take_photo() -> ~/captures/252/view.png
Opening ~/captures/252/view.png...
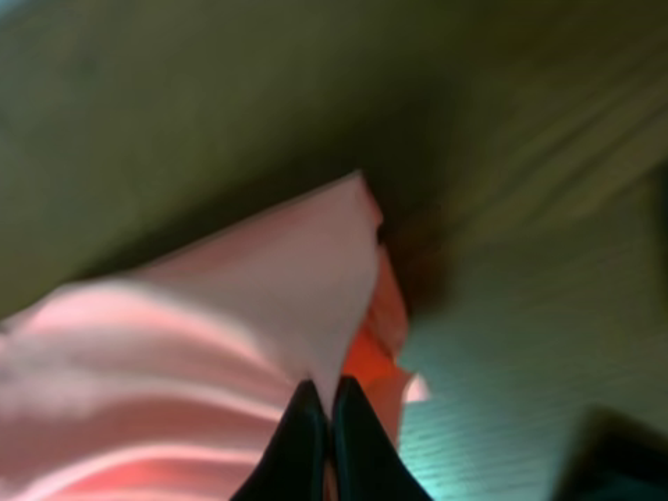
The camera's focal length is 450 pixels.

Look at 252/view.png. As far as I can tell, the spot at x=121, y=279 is 35 cm from the camera.
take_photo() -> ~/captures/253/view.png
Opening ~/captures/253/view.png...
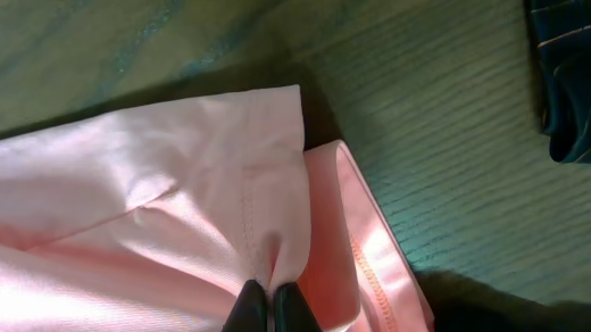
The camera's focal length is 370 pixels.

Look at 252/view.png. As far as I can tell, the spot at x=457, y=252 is 28 cm from the camera.
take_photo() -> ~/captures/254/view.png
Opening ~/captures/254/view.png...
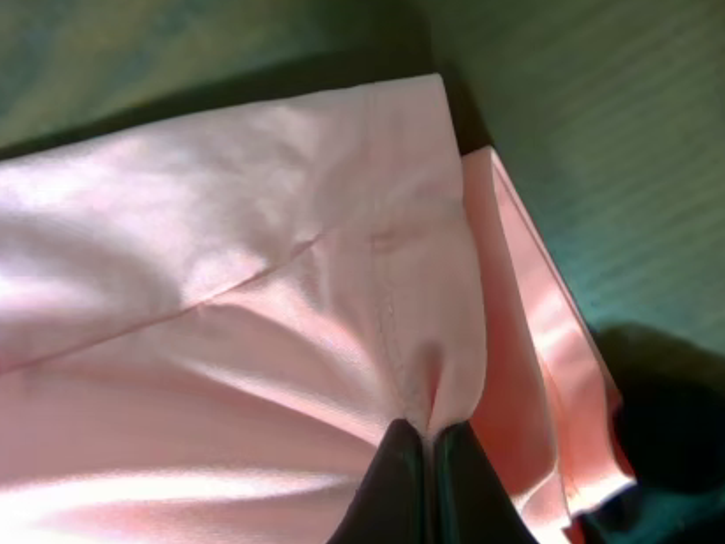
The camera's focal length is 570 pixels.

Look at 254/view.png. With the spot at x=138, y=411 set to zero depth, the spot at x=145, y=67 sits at -3 cm.
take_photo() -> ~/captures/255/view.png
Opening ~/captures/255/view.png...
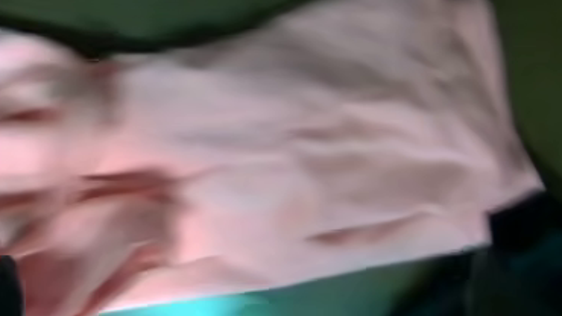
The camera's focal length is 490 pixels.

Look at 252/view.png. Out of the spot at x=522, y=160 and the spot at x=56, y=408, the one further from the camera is the spot at x=56, y=408.
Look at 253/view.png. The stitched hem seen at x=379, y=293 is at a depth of 17 cm.
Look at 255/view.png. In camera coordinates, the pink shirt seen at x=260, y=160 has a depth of 24 cm.
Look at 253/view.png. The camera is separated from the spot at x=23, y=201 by 16 cm.
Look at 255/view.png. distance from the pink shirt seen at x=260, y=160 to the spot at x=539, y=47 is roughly 15 cm
